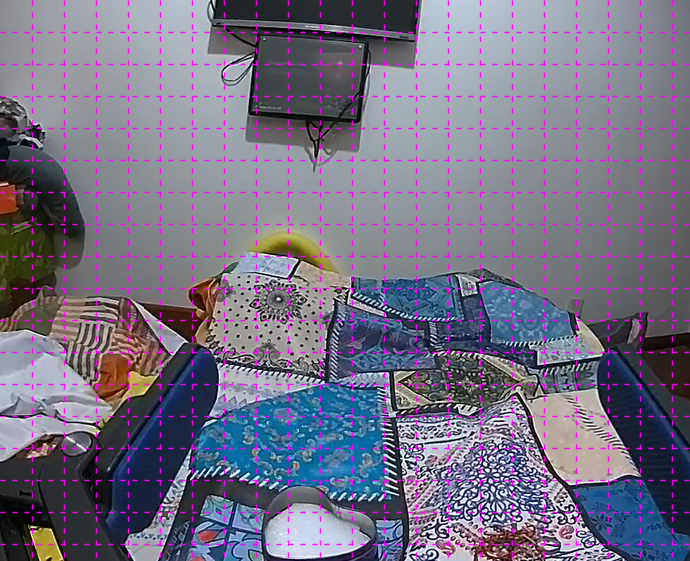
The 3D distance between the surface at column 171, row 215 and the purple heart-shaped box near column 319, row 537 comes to 1.52 meters.
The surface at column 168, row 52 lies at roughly 1.45 meters from the camera.
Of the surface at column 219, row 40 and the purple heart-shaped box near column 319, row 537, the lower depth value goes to the purple heart-shaped box near column 319, row 537.
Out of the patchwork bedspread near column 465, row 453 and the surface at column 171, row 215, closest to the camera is the patchwork bedspread near column 465, row 453.
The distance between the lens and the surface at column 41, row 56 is 1.41 meters.
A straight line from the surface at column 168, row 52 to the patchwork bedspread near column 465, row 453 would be 1.63 meters long.
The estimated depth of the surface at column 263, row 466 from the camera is 0.45 meters.
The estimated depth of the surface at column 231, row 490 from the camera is 0.41 meters.
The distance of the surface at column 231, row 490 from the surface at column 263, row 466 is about 0.05 meters.
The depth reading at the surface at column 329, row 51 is 1.41 meters.
